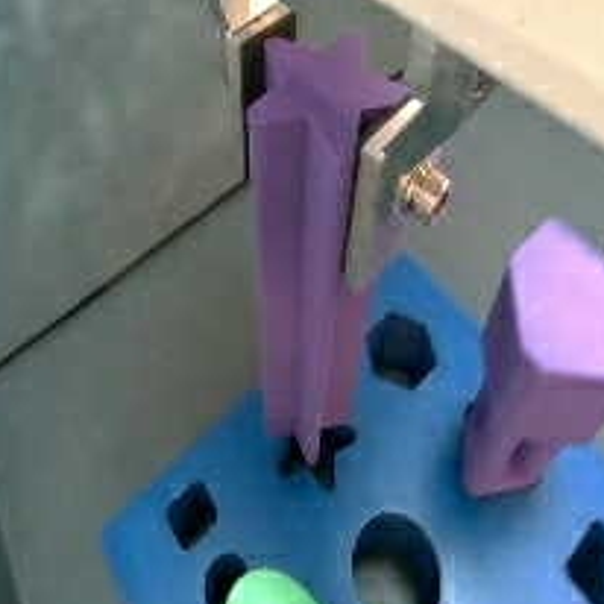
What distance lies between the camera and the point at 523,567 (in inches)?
8.83

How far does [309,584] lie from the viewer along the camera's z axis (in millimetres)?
223

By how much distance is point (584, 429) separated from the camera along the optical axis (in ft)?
0.593

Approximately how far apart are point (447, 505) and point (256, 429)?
0.106 m

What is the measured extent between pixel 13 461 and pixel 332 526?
0.742 ft

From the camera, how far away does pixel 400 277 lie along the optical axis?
0.309m

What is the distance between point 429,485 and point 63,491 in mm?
233

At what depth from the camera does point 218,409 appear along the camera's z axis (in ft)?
1.058

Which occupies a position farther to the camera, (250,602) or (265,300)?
(265,300)

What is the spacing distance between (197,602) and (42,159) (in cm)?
27.2

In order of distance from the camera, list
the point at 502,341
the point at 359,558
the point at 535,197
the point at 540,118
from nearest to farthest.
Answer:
the point at 502,341 < the point at 359,558 < the point at 535,197 < the point at 540,118

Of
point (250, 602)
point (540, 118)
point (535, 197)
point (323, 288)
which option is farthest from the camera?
point (540, 118)

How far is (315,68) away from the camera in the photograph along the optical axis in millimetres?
130

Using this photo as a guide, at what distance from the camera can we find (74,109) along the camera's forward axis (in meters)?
0.351

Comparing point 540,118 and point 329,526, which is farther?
point 540,118

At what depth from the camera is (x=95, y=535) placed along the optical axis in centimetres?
28.3

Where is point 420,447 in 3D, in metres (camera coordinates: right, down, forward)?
(0.065, 0.060, 0.254)

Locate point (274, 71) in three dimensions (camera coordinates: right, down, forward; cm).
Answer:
(-0.8, -5.0, 13.3)

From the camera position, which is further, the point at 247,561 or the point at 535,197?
the point at 535,197

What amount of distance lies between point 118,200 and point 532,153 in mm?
376

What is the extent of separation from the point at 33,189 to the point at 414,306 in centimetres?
28.9

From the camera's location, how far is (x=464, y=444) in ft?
0.803

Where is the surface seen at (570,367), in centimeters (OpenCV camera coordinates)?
(9.1, 1.7, 15.9)
